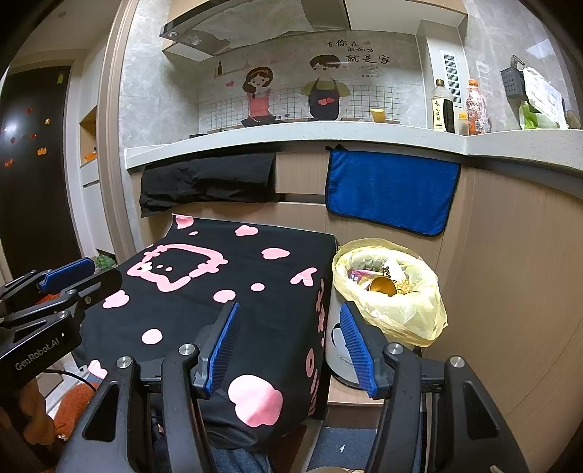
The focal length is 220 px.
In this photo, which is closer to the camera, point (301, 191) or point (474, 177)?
point (474, 177)

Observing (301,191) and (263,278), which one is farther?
(301,191)

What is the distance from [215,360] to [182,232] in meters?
0.81

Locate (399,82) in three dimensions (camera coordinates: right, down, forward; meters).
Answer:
(0.561, -0.846, 0.819)

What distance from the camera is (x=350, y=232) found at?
2.123 feet

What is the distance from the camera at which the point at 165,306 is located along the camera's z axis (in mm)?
388

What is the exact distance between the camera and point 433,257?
0.58 m

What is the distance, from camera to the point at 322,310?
1.514ft

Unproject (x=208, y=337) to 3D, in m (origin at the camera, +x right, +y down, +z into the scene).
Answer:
(-0.033, 0.037, 0.081)

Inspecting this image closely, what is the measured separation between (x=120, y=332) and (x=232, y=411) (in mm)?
280

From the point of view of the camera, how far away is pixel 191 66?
1.01 metres

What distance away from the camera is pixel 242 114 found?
1.16 metres

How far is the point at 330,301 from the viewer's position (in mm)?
492

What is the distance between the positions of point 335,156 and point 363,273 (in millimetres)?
322

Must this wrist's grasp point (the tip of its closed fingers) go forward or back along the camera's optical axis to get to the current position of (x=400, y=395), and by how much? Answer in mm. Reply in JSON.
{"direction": "back", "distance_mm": 79}

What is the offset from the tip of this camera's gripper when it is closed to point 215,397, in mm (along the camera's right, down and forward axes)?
(-93, 151, 92)

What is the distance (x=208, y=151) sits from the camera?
0.69 metres

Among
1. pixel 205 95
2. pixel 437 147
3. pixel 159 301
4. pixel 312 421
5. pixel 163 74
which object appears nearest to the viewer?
pixel 159 301

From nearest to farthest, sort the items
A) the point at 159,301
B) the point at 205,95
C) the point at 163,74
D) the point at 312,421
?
1. the point at 159,301
2. the point at 312,421
3. the point at 163,74
4. the point at 205,95

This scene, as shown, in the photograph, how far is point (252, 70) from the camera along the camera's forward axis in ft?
3.35

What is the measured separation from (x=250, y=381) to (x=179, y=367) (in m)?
0.23

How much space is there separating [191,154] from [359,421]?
1.05 m

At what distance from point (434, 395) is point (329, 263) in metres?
0.48

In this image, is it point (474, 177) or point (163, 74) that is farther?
point (163, 74)

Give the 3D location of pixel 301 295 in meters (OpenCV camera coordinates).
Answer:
(0.021, 0.092, 0.416)

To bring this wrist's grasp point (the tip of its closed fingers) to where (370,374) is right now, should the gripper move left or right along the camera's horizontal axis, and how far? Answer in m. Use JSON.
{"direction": "right", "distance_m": 0.027}

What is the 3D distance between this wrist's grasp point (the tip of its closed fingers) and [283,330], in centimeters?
23.1
